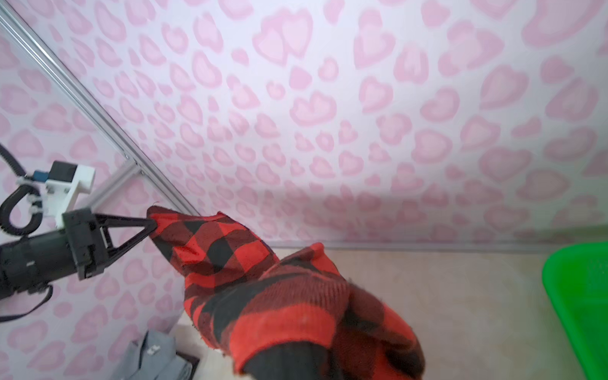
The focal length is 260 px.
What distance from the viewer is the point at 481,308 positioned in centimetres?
47.4

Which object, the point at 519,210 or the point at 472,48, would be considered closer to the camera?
the point at 472,48

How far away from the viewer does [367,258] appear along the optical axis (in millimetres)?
651

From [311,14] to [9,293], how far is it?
1.663ft

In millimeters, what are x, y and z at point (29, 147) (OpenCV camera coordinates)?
(-648, -95, 601)

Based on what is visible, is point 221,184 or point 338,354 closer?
point 338,354

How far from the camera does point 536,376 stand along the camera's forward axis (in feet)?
1.269

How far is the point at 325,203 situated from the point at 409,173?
226 millimetres

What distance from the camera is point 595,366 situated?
303 millimetres

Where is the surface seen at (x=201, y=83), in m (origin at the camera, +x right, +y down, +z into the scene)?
(-0.224, -0.218, 0.552)

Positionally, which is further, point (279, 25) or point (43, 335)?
point (43, 335)

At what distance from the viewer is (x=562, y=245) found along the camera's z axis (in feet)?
1.606

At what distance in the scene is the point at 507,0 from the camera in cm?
30.9

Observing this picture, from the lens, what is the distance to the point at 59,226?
0.319m

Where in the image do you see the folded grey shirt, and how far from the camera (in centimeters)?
[143, 369], 63.0 centimeters

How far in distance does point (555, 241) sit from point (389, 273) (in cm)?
32.3

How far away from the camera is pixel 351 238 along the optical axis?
0.724 metres

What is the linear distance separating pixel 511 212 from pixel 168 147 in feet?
2.785
